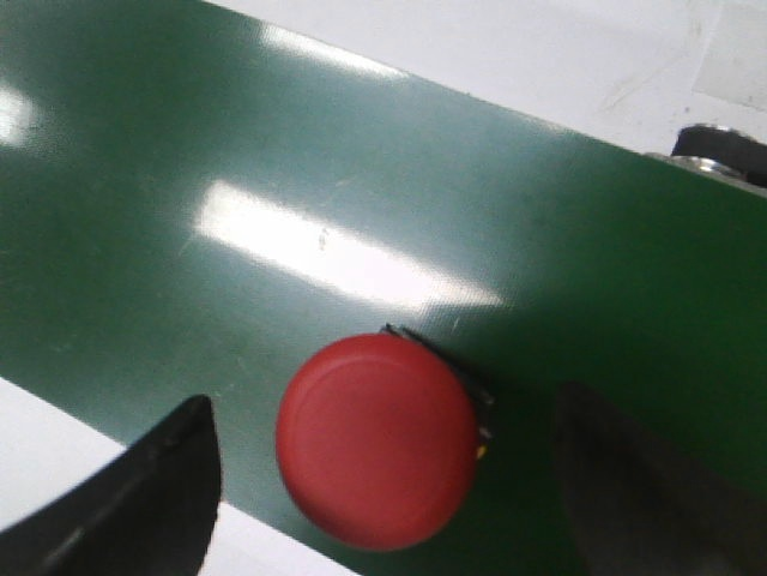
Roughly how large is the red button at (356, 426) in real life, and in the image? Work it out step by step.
True size ≈ 4.1 cm
Edges: (291, 380), (461, 499)
Size in the image = √((461 - 291)² + (499 - 380)²) = 208 px
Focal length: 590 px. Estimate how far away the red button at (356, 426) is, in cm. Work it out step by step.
Depth = focal length · true size / size in the image = 590 · 4.1 / 208 = 11.6 cm
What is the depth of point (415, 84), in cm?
19.2
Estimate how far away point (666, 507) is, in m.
0.075
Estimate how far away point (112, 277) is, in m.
0.204
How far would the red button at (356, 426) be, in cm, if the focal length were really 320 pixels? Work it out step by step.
Depth = focal length · true size / size in the image = 320 · 4.1 / 208 = 6.3 cm
